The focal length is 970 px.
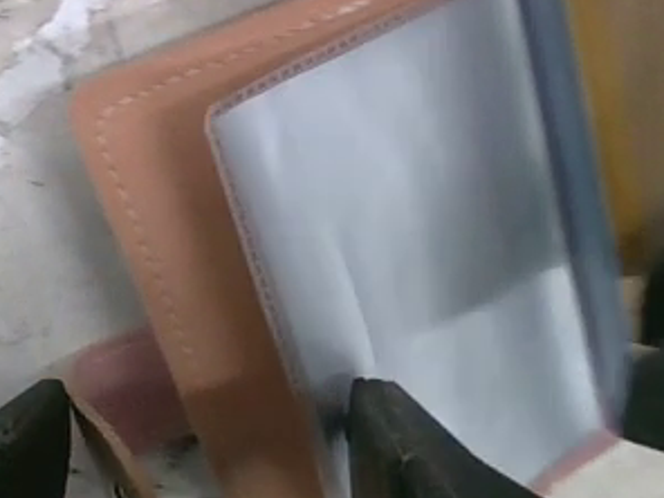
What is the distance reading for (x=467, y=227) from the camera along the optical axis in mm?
162

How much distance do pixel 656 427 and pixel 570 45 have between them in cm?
6.0

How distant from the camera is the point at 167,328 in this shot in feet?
0.496

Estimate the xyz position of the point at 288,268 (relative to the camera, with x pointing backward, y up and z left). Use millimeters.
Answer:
(-149, -3, 7)

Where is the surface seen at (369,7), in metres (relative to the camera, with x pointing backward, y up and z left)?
(-0.147, 0.036, -0.005)

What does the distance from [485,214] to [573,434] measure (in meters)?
0.051

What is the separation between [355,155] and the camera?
0.149 m

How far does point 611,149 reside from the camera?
6.42 inches

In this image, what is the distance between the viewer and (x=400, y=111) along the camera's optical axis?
15.0cm

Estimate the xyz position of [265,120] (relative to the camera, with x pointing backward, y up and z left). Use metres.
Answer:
(-0.141, 0.019, 0.010)

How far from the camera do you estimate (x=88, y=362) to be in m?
0.156

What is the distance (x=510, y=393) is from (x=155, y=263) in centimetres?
6.9

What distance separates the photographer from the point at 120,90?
139 millimetres

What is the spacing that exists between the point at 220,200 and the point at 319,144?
0.055ft

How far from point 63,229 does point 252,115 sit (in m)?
0.035

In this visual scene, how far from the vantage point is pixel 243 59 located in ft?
0.466

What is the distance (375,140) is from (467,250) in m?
0.026

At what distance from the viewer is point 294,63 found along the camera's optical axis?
142 mm
